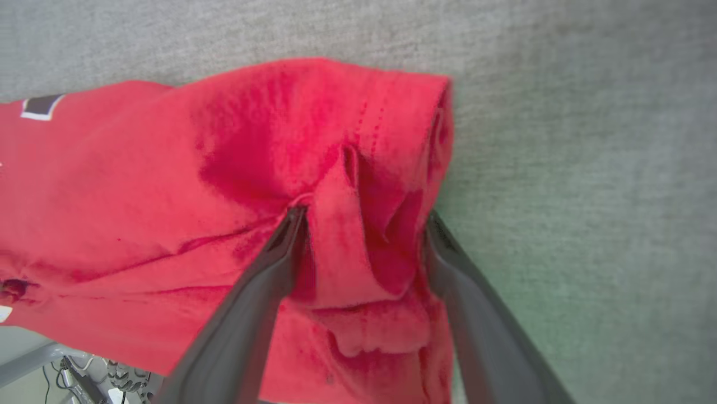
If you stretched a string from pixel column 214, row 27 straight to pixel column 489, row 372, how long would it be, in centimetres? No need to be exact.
about 15 cm
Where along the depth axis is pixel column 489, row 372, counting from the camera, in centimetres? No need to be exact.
about 6 cm
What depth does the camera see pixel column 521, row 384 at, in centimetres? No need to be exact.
about 5 cm
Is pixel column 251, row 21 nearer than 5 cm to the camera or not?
no
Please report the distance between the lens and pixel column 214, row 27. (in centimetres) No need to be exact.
about 12 cm
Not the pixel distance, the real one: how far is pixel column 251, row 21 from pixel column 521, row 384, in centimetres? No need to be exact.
about 15 cm
